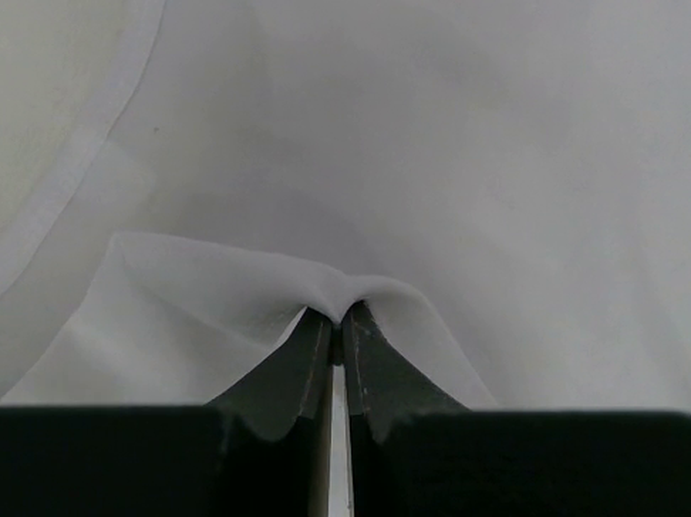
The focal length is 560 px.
When point (x=61, y=377) and point (x=515, y=486) are compared by distance to the camera, the closer is point (x=515, y=486).
Point (x=607, y=13) is at a depth of 0.20 meters.
The estimated distance from point (x=607, y=13) to point (x=474, y=308) is 0.12 meters.
The depth of point (x=474, y=308) is 0.20 meters.
The camera sees point (x=481, y=44) at a depth of 0.20 meters.
